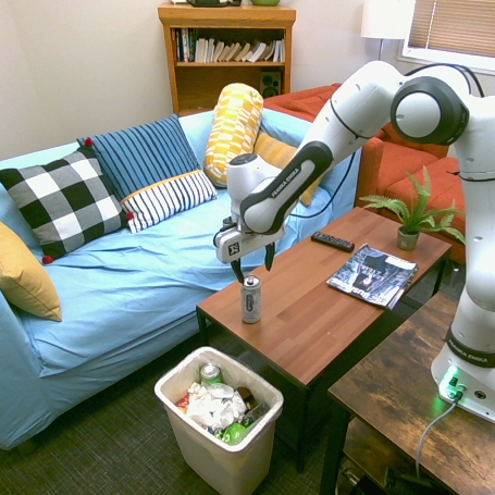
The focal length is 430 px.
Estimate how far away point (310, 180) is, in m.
0.83
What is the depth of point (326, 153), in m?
0.81
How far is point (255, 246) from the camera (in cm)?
111.5
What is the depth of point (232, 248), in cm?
107.1
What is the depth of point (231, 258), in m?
1.08
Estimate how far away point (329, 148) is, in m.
0.81
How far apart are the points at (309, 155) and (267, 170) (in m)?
0.18
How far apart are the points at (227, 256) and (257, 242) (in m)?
0.09
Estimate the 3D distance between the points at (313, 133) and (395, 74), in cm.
17.4
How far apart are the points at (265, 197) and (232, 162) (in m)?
0.16
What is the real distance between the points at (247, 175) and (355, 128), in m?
0.28
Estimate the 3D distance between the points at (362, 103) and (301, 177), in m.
0.17
